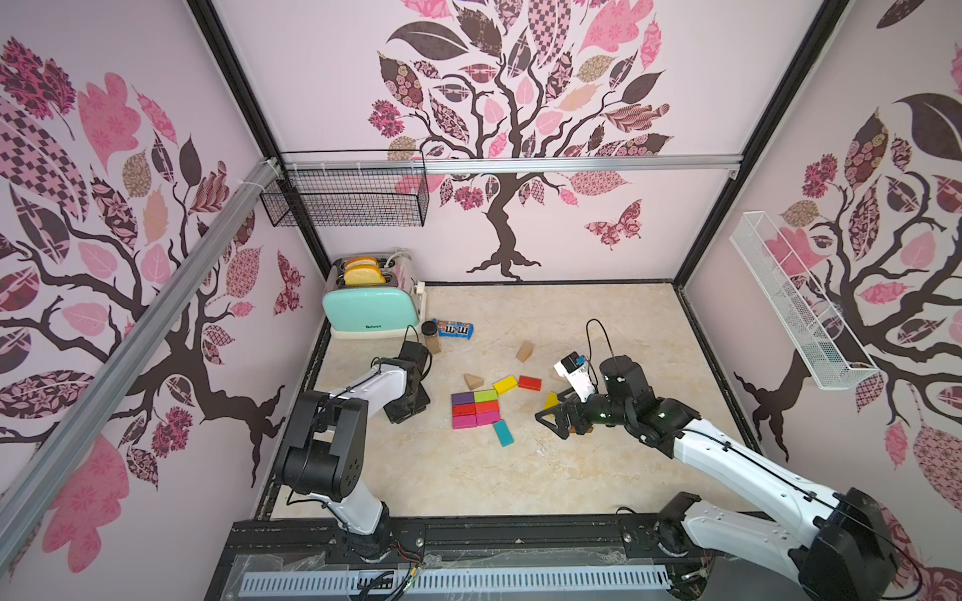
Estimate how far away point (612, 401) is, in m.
0.664
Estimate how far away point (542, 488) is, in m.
0.825
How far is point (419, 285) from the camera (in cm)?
106.2
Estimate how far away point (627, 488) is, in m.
0.826
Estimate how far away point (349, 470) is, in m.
0.474
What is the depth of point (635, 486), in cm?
82.2
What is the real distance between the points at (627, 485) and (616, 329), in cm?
45.5
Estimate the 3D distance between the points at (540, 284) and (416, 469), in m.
0.709
